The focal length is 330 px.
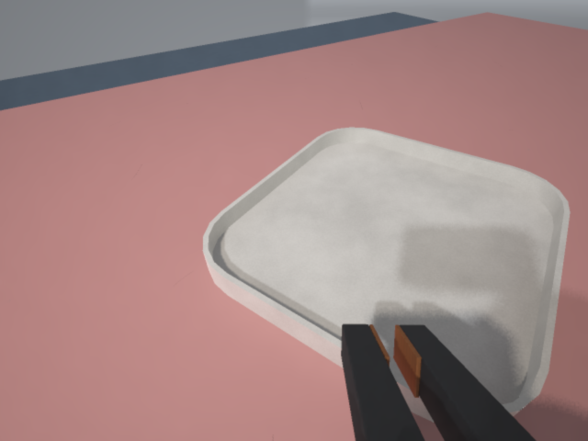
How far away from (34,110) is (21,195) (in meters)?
0.166

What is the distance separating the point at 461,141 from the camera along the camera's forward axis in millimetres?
277

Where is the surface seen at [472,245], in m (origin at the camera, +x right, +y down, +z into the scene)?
(0.099, 0.014, 0.185)

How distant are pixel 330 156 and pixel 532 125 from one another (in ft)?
0.621

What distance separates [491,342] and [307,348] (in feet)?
0.261

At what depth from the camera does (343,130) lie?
267mm

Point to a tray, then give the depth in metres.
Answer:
(401, 254), 0.182 metres

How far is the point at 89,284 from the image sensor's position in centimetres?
17.6

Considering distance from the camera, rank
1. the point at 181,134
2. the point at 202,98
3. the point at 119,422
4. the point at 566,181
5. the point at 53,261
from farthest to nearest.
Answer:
the point at 202,98, the point at 181,134, the point at 566,181, the point at 53,261, the point at 119,422

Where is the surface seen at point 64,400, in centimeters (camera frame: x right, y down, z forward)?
(-9.2, 7.2, 13.3)

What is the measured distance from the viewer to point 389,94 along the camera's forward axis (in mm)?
356

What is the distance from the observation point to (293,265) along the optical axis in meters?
0.178

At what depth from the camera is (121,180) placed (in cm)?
24.8

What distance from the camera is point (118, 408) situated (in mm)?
130

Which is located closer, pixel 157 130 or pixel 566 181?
pixel 566 181

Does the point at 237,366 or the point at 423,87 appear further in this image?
the point at 423,87

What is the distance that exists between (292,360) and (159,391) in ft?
0.181

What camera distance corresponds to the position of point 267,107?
339 mm
